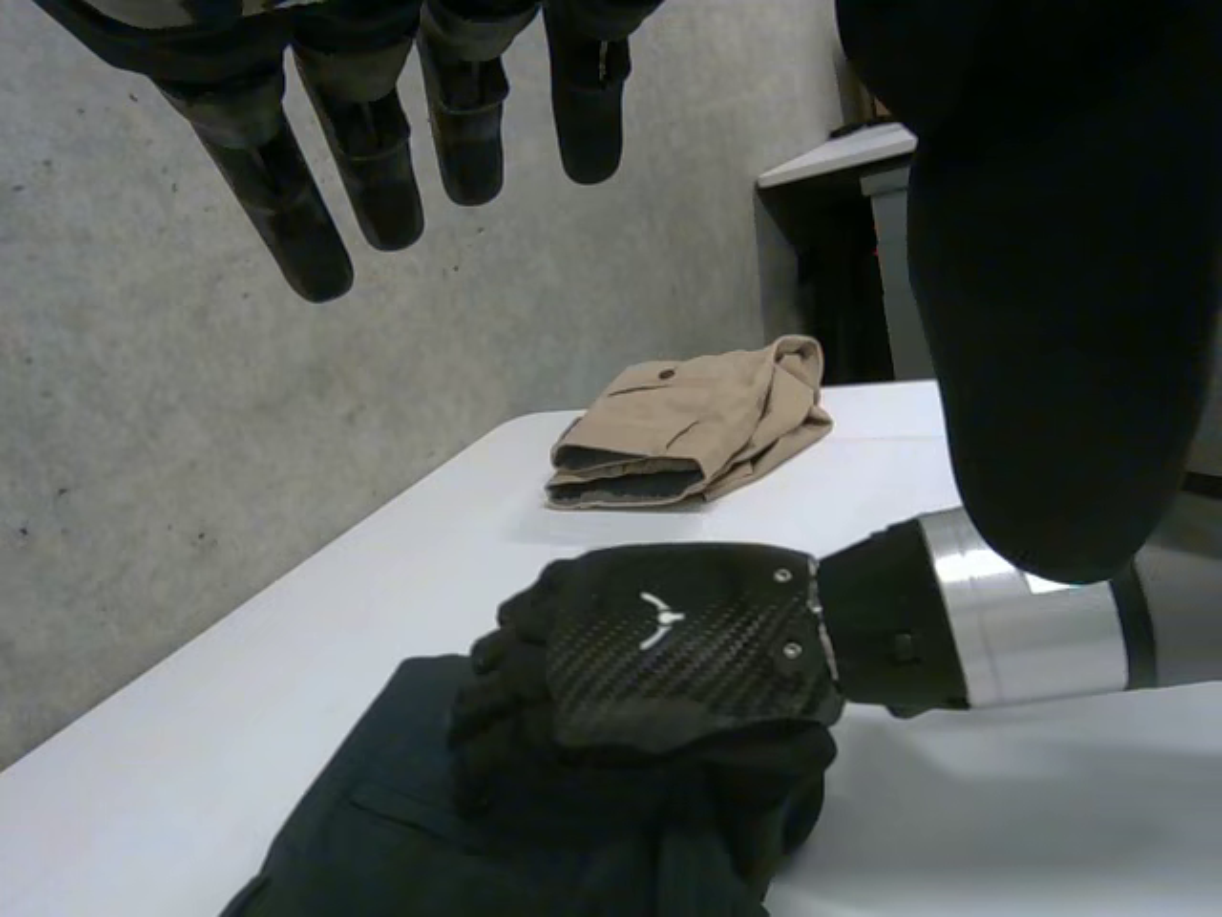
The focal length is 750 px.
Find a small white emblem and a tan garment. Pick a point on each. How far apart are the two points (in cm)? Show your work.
Small white emblem: pixel (663, 614), depth: about 25.3 cm
Tan garment: pixel (697, 430), depth: about 61.2 cm
Gap in the image plane: about 9.4 cm
Depth gap = 61.2 - 25.3 = 35.9 cm
Total distance = sqrt(gap in the image plane^2 + depth gap^2) = sqrt(9.4^2 + 35.9^2) = 37.1 cm
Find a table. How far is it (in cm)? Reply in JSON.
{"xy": [231, 726], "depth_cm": 52.0}
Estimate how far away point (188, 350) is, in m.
0.68
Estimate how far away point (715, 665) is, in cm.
23.8
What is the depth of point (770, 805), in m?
0.25
